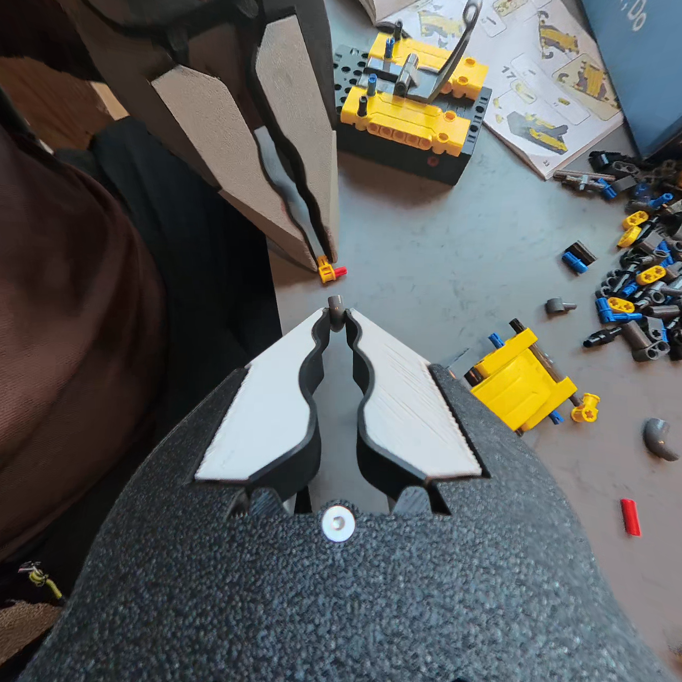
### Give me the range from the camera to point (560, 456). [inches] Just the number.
6.0

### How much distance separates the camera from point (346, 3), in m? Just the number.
0.234

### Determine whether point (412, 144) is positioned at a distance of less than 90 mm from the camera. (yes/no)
No

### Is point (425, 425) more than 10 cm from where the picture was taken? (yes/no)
No

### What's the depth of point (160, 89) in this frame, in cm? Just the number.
11.0

